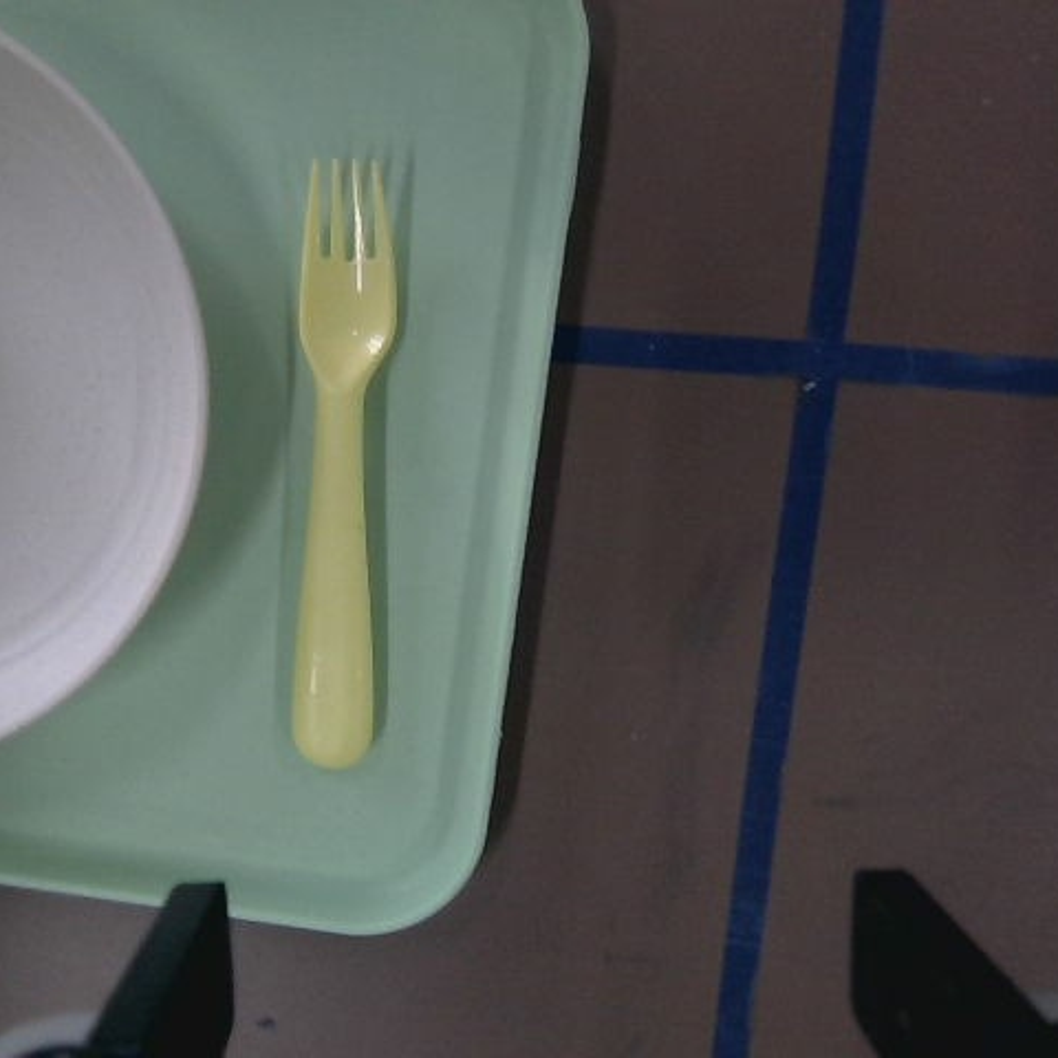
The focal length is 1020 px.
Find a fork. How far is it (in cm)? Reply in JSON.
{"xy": [349, 258], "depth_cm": 26.6}
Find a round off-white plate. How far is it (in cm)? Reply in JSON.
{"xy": [49, 369], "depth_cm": 27.2}
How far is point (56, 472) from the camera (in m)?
0.277
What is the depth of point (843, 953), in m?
0.280
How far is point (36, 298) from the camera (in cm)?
27.0
